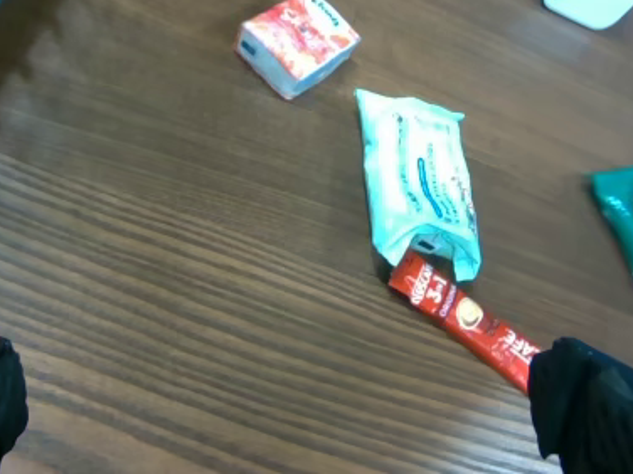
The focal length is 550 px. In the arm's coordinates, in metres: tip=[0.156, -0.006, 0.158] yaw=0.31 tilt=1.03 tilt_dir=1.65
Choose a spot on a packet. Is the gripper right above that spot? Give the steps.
Packet: at (413, 152)
Where the gripper would land: (136, 438)
Offset right in the picture ≈ 0.140 m
Offset up in the picture ≈ 0.163 m
Picture right, in the arm's axes = (cos(yaw), sin(yaw)) = (cos(0.31), sin(0.31)) = (0.952, 0.305)
Picture up, in the arm's axes = (-sin(yaw), cos(yaw)) = (-0.305, 0.952)
Move = offset right × picture right + offset up × picture up = 0.140 × (0.952, 0.305) + 0.163 × (-0.305, 0.952) = (0.084, 0.198) m
Target = tip + move = (0.156, -0.006) + (0.084, 0.198) = (0.240, 0.192) m
Length of the move = √(0.084² + 0.198²) = 0.215 m
Lined up (within 0.02 m)? 0.215 ≥ 0.02, so no
